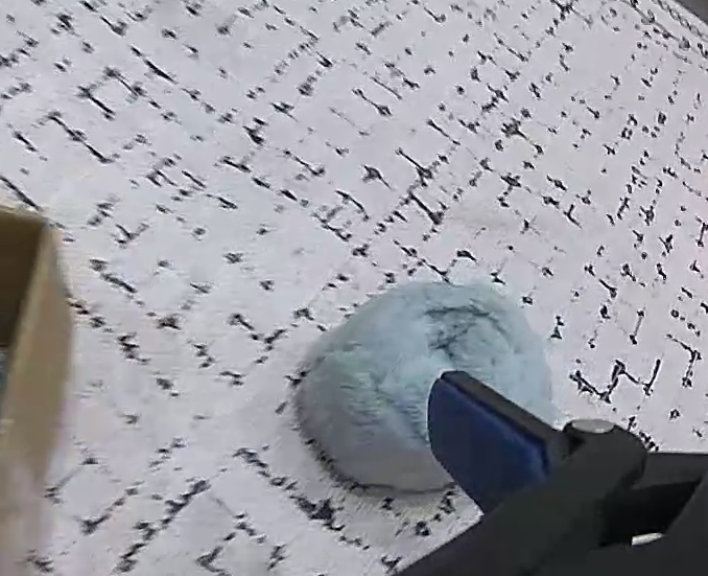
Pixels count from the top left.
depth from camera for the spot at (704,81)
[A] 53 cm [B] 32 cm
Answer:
[A] 53 cm
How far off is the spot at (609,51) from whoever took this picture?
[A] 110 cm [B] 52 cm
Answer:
[B] 52 cm
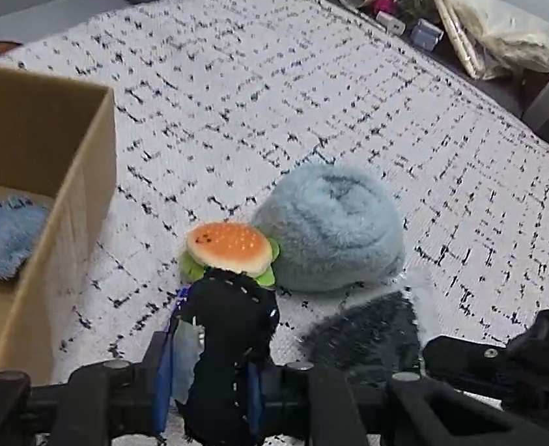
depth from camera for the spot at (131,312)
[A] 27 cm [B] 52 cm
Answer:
[A] 27 cm
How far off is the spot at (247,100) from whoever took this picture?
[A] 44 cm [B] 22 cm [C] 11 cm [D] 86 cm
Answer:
[A] 44 cm
